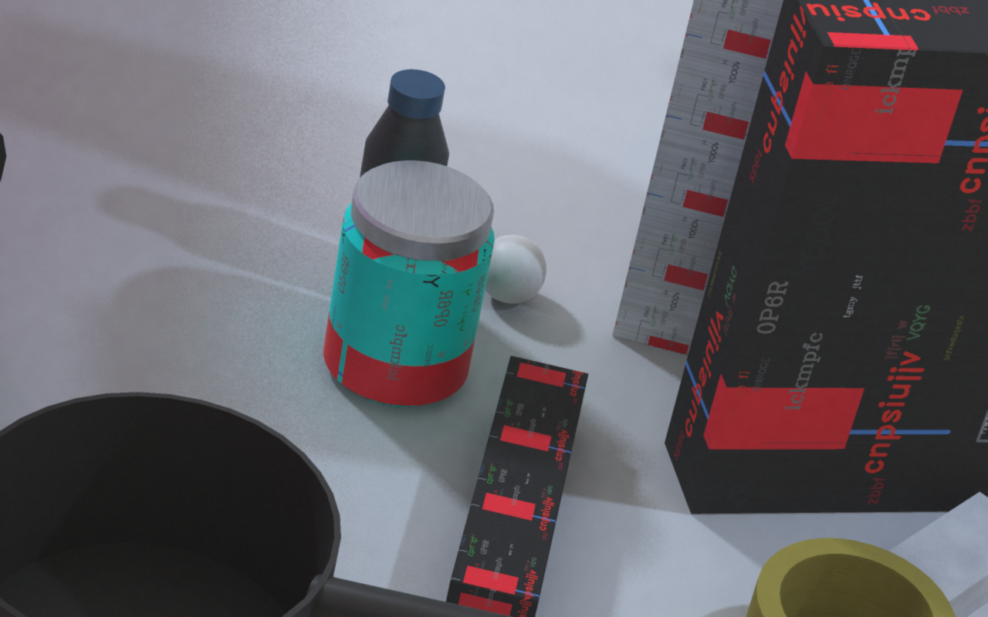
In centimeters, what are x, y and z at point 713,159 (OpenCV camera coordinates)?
(11.9, -8.1, 126.1)

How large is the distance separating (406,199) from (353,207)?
1.10 inches

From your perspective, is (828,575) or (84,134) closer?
(828,575)

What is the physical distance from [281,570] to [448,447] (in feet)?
0.525

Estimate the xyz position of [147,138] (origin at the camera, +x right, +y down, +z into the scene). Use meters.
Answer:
(-0.213, -0.105, 1.427)

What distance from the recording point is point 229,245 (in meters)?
1.352

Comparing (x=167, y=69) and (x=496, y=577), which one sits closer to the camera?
(x=496, y=577)

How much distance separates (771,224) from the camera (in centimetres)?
111.7

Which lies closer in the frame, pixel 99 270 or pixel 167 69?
pixel 99 270

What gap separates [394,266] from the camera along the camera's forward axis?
3.932 feet

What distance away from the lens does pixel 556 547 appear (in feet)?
3.899

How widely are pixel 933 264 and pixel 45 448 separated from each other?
441 mm

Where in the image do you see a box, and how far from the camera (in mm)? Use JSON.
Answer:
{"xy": [519, 490], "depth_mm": 1162}

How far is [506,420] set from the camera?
3.951 ft

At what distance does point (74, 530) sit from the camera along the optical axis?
1.119m

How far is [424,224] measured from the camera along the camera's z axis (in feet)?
3.937

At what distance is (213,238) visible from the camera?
1355 millimetres

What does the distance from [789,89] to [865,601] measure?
26.2cm
